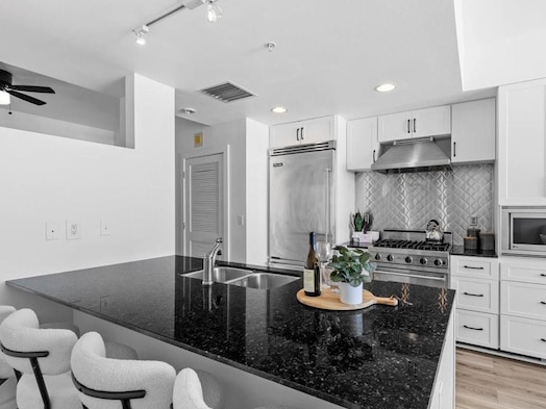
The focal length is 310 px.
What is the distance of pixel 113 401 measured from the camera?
2.86ft

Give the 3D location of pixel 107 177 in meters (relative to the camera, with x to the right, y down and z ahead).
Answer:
(-1.20, -0.20, 2.35)

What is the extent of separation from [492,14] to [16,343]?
3474 mm

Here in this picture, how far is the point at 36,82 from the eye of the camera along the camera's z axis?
353 centimetres

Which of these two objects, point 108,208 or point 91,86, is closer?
point 108,208

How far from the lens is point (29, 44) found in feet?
6.89

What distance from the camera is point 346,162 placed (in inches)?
144

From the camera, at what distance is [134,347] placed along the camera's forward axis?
1.63 meters

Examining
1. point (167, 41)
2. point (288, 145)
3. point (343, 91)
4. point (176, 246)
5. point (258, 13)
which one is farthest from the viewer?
point (176, 246)

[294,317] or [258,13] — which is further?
[258,13]

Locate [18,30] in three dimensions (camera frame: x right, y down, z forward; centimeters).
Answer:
(-151, -104, 195)

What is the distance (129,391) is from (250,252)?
2.87 metres

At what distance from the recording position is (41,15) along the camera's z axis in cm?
178

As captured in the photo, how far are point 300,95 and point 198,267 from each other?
1786 millimetres

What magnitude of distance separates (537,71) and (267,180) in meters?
2.81

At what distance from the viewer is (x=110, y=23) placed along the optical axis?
6.02ft

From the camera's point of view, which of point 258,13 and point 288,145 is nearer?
point 258,13

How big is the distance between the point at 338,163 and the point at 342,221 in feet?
2.16

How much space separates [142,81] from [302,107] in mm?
1524

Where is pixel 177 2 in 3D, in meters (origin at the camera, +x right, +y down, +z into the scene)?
(-0.48, -1.03, 1.63)

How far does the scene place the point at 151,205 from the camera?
8.68 feet

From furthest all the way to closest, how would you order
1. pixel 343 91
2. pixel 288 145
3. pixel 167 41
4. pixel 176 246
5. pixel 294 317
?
pixel 176 246 > pixel 288 145 > pixel 343 91 > pixel 167 41 > pixel 294 317

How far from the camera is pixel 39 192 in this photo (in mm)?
2004
